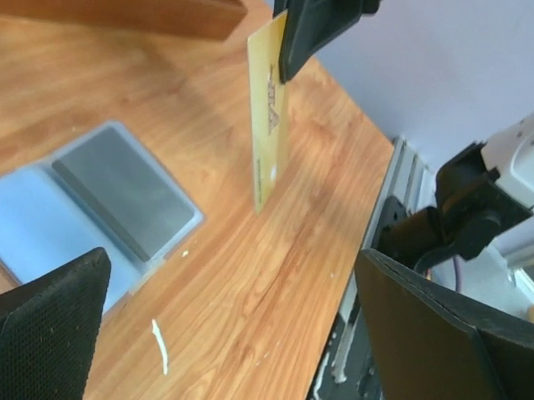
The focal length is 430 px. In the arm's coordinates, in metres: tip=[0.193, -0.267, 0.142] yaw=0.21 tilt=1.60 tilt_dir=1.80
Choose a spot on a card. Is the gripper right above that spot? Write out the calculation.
Card: pixel (267, 90)
Spot straight below the gripper: (93, 368)
Error right in the picture ≈ 0.005 m
Error up in the picture ≈ 0.084 m
Picture right, in the arm's axes = (cos(yaw), sin(yaw)) = (cos(0.21), sin(0.21)) = (0.978, 0.208)
Picture up, in the arm's axes = (-sin(yaw), cos(yaw)) = (-0.208, 0.978)
Move = error right × picture right + error up × picture up = 0.005 × (0.978, 0.208) + 0.084 × (-0.208, 0.978) = (-0.013, 0.083) m
Target = tip + move = (0.193, -0.267) + (-0.013, 0.083) = (0.180, -0.184) m
Distance to move = √((-0.013)² + 0.083²) = 0.084 m
Lined up (within 0.02 m)? 0.084 ≥ 0.02, so no
